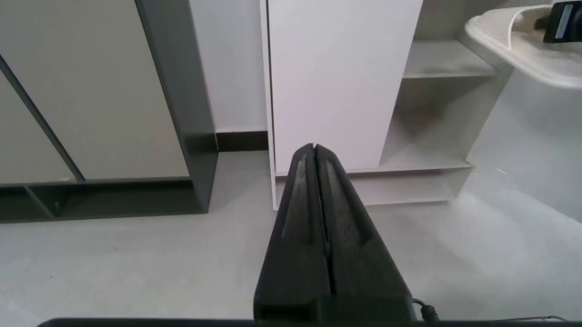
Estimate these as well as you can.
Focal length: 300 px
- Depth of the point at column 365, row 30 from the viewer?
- ~52.5cm
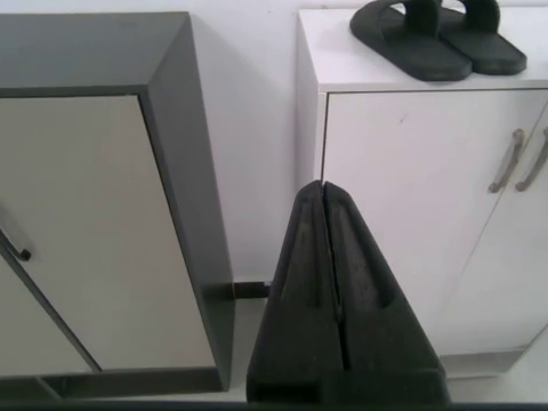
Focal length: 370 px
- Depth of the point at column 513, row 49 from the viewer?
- ~46.7cm
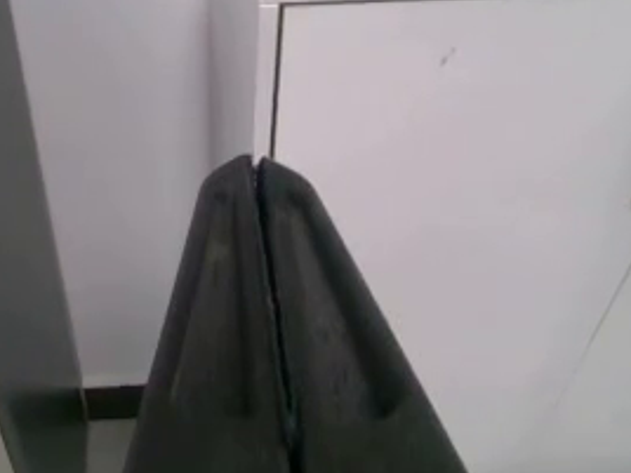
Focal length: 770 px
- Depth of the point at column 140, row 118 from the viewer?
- ~78.4cm
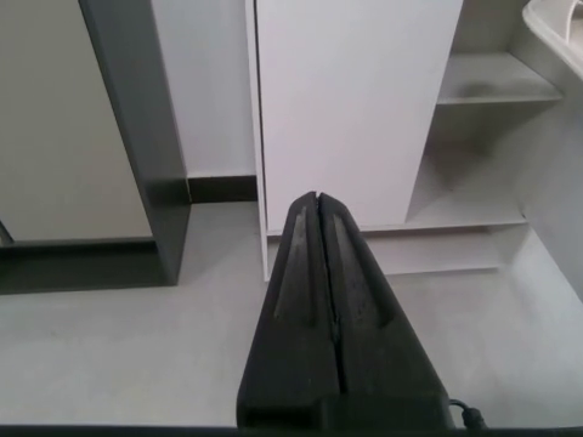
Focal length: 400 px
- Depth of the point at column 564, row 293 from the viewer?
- ~83.2cm
